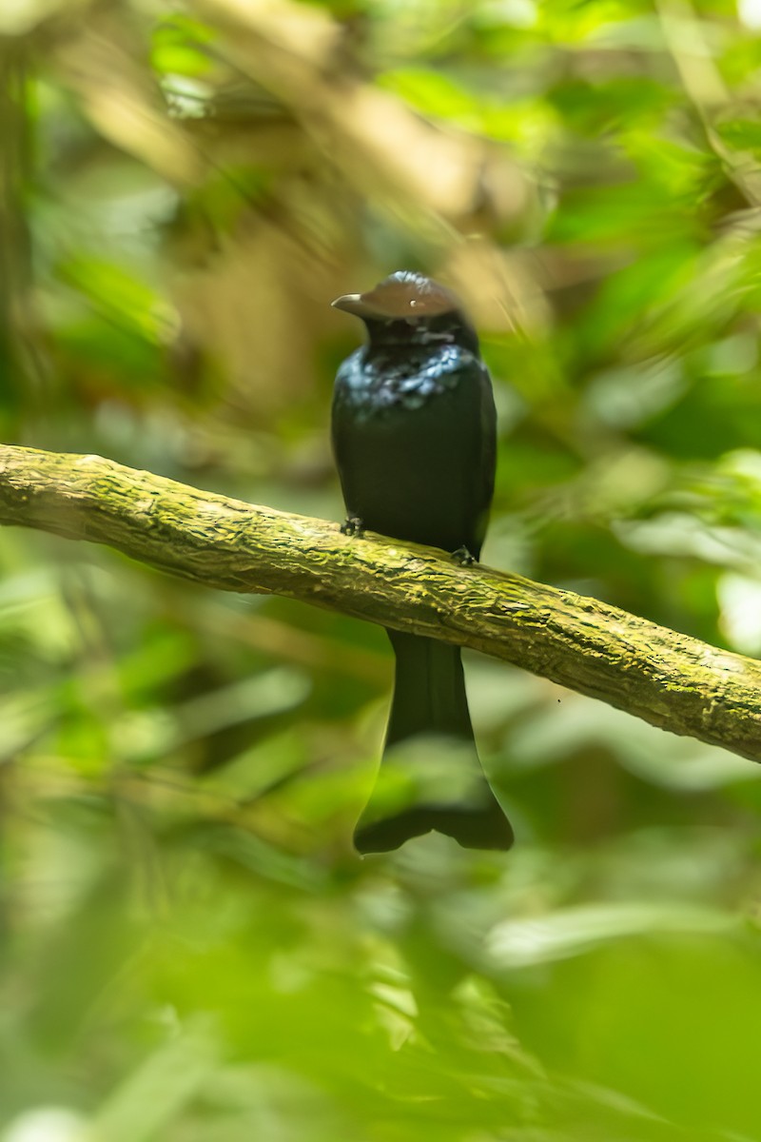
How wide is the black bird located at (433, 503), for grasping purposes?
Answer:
52 mm
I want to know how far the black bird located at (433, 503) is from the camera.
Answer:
629 mm
